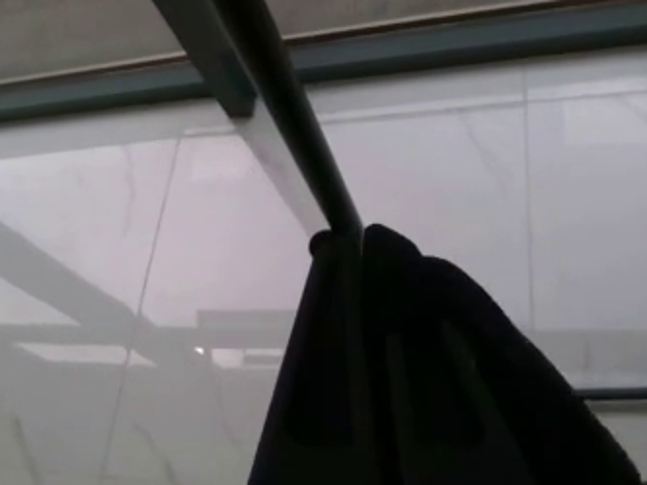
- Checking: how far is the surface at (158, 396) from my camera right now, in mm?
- Roughly 1219 mm.
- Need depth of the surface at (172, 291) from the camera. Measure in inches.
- Roughly 51.7 in.
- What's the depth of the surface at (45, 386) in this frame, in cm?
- Roughly 129.5 cm.
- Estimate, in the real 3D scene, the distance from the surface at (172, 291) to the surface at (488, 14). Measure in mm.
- Roughly 865 mm.
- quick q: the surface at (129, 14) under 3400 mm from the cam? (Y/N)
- Y.
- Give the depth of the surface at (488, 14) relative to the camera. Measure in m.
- Roughly 1.325 m.
